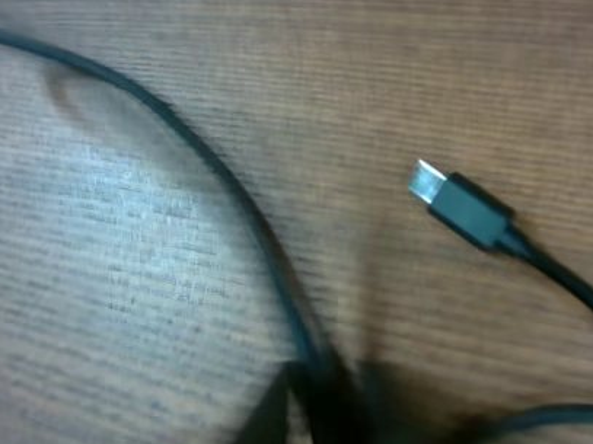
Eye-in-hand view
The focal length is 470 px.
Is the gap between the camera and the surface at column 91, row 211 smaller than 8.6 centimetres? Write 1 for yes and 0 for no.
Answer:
0
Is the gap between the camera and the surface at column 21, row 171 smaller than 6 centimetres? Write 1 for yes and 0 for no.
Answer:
0
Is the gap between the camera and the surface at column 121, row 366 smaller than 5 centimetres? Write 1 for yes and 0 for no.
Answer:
0
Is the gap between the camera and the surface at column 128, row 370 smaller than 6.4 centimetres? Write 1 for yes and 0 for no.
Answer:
0
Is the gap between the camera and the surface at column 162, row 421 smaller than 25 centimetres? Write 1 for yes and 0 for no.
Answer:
1
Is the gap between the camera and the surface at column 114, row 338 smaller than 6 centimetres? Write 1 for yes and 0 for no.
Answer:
0
